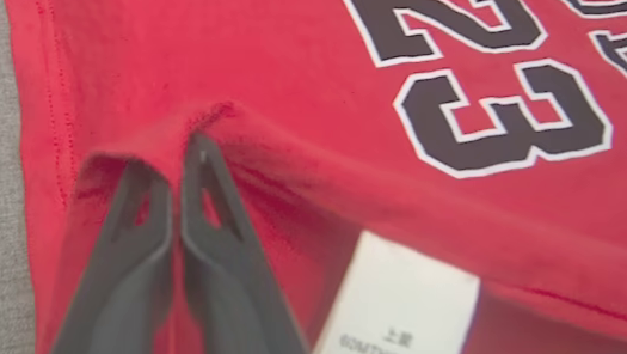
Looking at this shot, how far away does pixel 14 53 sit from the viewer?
0.647 feet

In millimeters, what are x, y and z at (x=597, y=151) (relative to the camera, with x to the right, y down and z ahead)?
(103, -11, 240)

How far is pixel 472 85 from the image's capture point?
0.238m

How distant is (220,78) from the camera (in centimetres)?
20.8

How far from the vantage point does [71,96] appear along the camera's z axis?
0.624 ft

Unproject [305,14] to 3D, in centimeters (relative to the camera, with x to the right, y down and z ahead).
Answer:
(-0.3, -6.5, 23.2)

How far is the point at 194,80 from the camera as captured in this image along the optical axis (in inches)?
8.02

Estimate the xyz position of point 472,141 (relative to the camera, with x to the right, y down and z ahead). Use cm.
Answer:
(5.6, -1.3, 22.6)

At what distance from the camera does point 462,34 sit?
0.250 m

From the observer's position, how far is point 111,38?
199 mm

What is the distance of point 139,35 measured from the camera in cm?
20.3

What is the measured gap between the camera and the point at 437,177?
21.5cm
